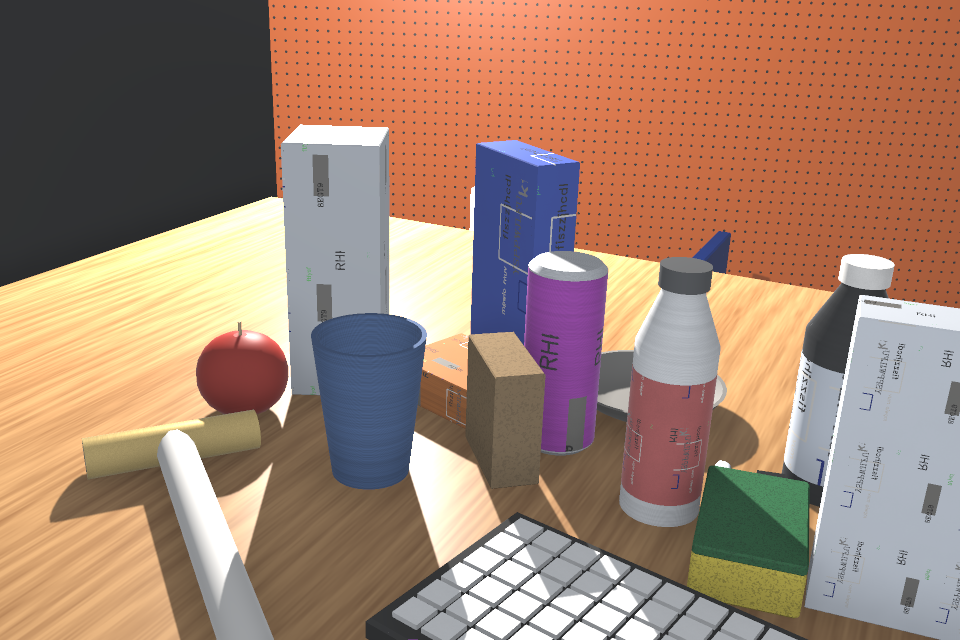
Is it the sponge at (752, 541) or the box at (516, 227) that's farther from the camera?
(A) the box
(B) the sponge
A

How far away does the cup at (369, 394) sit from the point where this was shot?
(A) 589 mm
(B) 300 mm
A

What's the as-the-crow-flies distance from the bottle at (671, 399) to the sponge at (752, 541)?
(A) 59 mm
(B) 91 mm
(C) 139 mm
B

